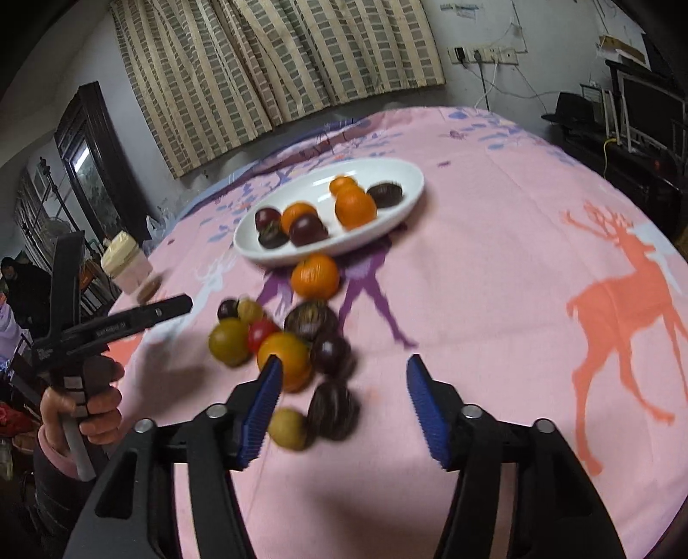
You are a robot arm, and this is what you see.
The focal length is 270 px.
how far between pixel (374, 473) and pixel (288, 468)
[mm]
~53 millimetres
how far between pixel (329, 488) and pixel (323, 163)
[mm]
~572 millimetres
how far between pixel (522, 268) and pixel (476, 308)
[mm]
~58 millimetres
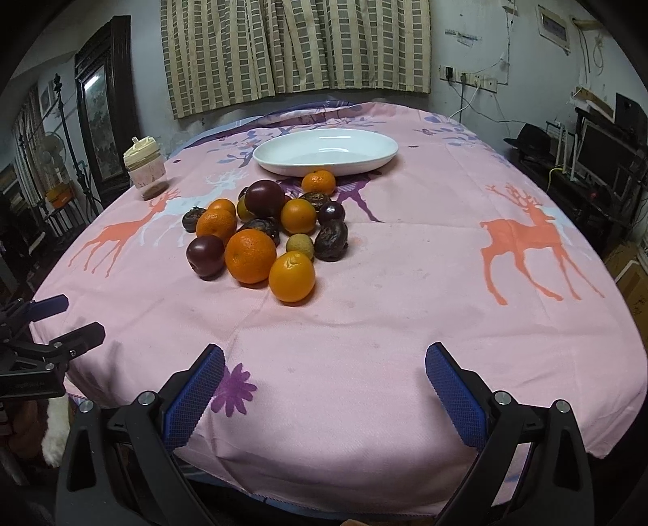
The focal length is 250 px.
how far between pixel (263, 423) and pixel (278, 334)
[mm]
~58 millimetres
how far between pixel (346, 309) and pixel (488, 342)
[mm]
~106 millimetres
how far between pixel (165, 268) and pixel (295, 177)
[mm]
~235 millimetres
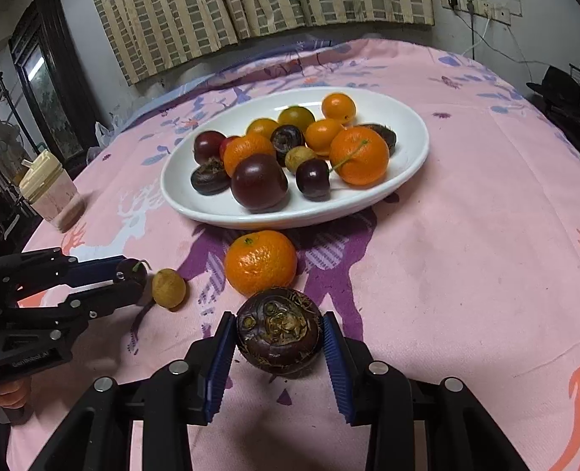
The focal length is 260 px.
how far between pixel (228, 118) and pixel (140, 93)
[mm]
~1301 millimetres
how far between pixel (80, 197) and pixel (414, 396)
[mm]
~470 millimetres
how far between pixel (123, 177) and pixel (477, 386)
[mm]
~465 millimetres
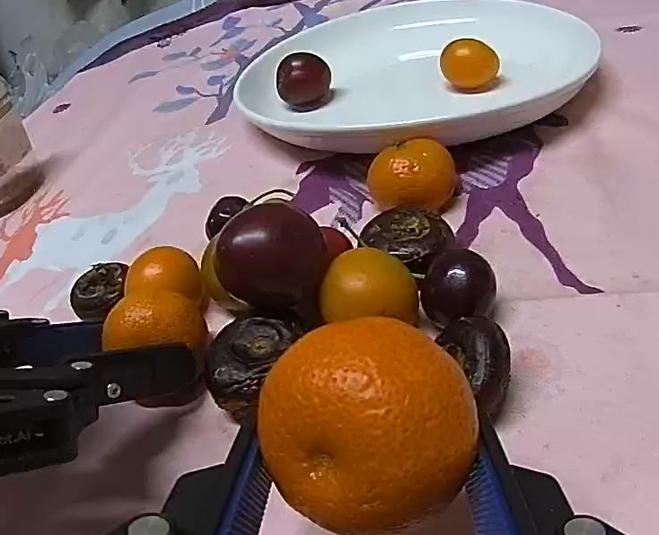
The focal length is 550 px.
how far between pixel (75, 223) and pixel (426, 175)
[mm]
~251 millimetres
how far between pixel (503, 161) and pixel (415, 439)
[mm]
~222 millimetres
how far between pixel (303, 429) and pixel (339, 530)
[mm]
~23 millimetres
